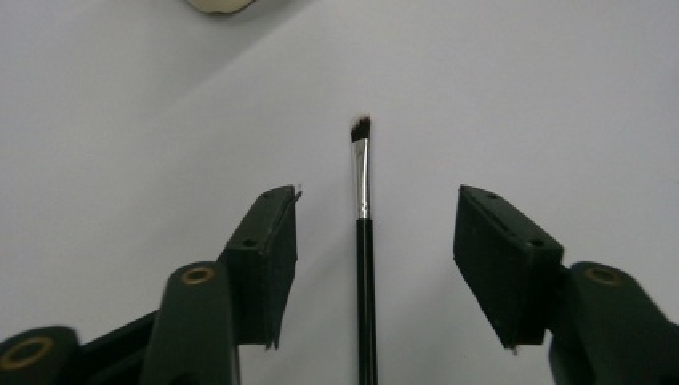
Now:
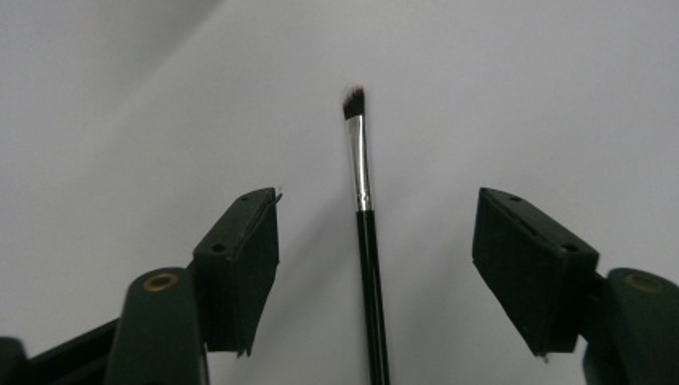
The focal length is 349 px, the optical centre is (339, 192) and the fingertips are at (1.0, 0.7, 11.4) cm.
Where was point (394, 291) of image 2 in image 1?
[388, 293]
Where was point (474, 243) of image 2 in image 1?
[455, 240]
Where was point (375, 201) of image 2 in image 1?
[374, 211]
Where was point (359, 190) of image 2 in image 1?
[361, 200]
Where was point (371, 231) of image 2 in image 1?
[369, 239]
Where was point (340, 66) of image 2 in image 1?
[351, 98]
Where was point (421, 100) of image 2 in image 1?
[419, 130]
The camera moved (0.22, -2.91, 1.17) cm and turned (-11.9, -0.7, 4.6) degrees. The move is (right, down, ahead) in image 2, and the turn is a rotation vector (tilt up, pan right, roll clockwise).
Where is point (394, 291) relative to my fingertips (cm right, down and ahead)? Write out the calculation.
In image 1: (388, 293)
Lens distortion: small
With the camera's turn undone = (388, 293) rotated by (11.9, 0.7, -4.6) degrees = (395, 214)
Parallax in y = 214 - 291 = -77 px
Pixels from centre = 214 - 192 = 22 px
Depth = (focal length × move down - pixels from centre × move ahead) / parallax = (349 × (-2.91) - 22 × 1.17) / (-77) = (-1015.59 - 25.74) / (-77) = -1041.33 / (-77) = 13.5 cm
Right of the camera = (x - centre x) × depth / focal length = (394 - 339) × 13.5 / 349 = 2.1 cm
Down from the camera = (y - centre y) × depth / focal length = (291 - 192) × 13.5 / 349 = 3.8 cm
Offset = (right, down, depth) - fingertips = (2.1, 3.8, 13.5) - (1.0, 0.7, 11.4) = (1.1, 3.1, 2.1) cm
Between the fingers? no
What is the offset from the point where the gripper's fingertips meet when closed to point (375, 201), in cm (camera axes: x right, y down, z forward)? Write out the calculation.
In image 1: (374, 211)
Lens distortion: small
With the camera's turn undone = (374, 211) rotated by (11.9, 0.7, -4.6) degrees = (377, 135)
Parallax in y = 135 - 201 = -66 px
Pixels from centre = 135 - 192 = -57 px
Depth = (focal length × move down - pixels from centre × move ahead) / parallax = (349 × (-2.91) - (-57) × 1.17) / (-66) = (-1015.59 - (-66.69)) / (-66) = -948.9 / (-66) = 14.4 cm
Right of the camera = (x - centre x) × depth / focal length = (375 - 339) × 14.4 / 349 = 1.5 cm
Down from the camera = (y - centre y) × depth / focal length = (201 - 192) × 14.4 / 349 = 0.4 cm
Offset = (right, down, depth) - fingertips = (1.5, 0.4, 14.4) - (1.0, 0.7, 11.4) = (0.5, -0.3, 3.0) cm
Between the fingers? no
